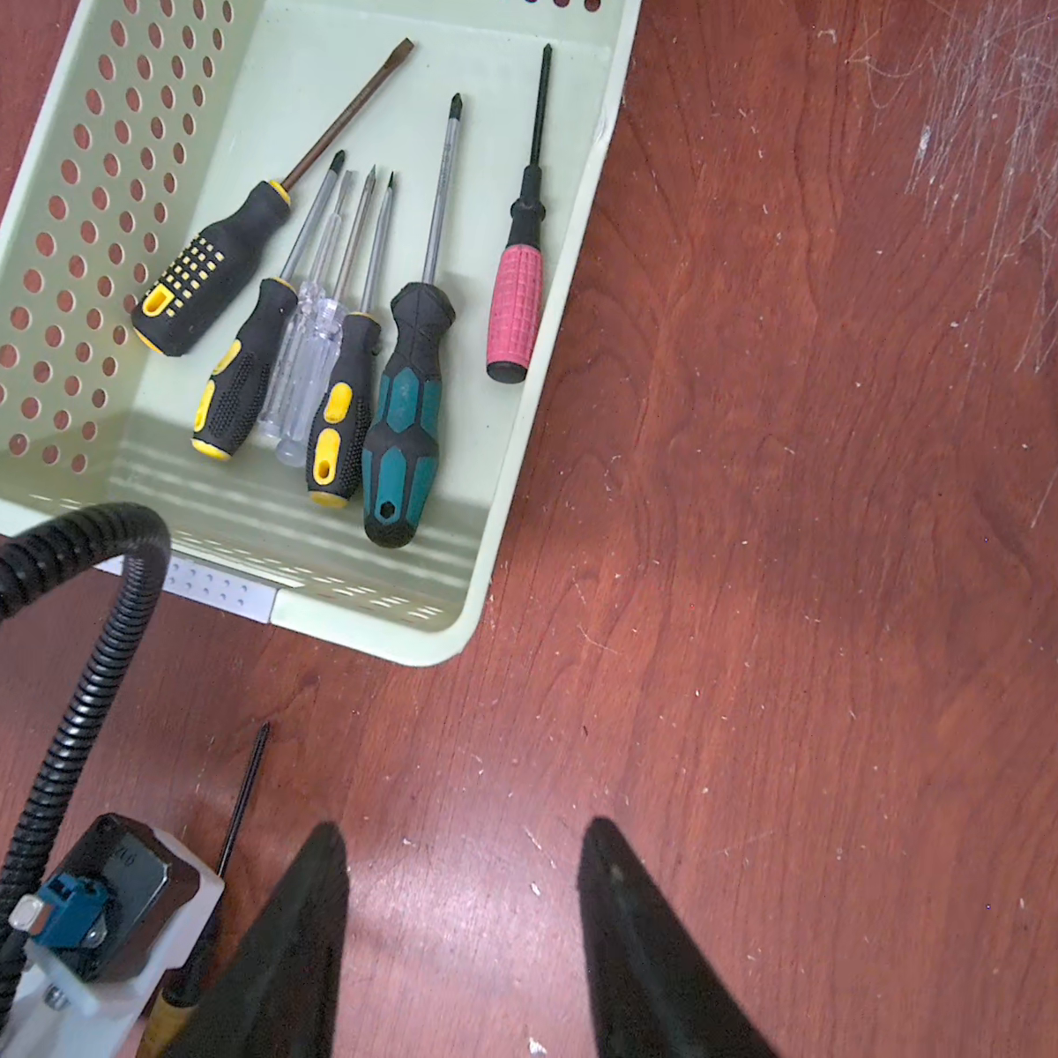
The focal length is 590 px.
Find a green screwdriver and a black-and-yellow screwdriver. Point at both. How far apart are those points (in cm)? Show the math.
Green screwdriver: pixel (400, 453), depth ≈ 24.9 cm
Black-and-yellow screwdriver: pixel (212, 270), depth ≈ 27.9 cm
Difference across the image ≈ 12.5 cm
Depth difference = 27.9 − 24.9 = 3.0 cm
Distance = √(difference across the image² + depth difference²) = √(12.5² + 3.0²) = 12.9 cm
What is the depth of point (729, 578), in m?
0.26
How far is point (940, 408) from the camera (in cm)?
25.6
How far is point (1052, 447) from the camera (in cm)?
24.9
